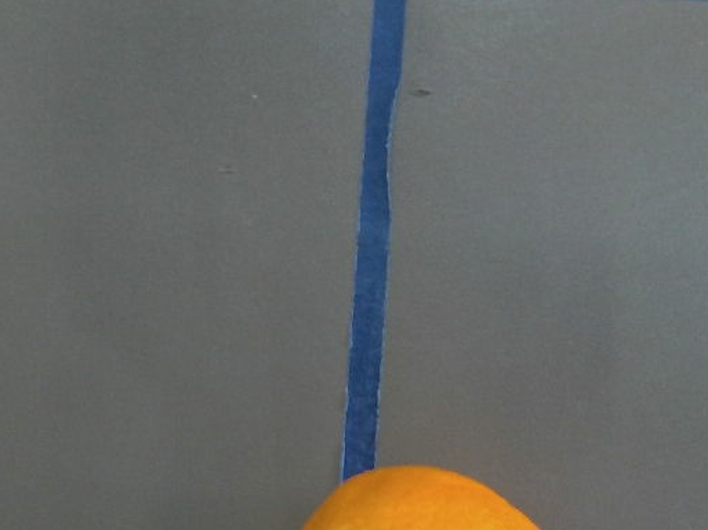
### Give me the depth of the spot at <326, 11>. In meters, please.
Maybe 0.199 m.

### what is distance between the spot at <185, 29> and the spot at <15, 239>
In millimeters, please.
My estimate is 84 mm.

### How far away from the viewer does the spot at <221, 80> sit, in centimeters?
About 19.8 cm.

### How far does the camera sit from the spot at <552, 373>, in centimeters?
18.7 cm.

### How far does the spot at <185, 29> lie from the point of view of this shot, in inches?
7.8 in.

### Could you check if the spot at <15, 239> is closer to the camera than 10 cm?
no

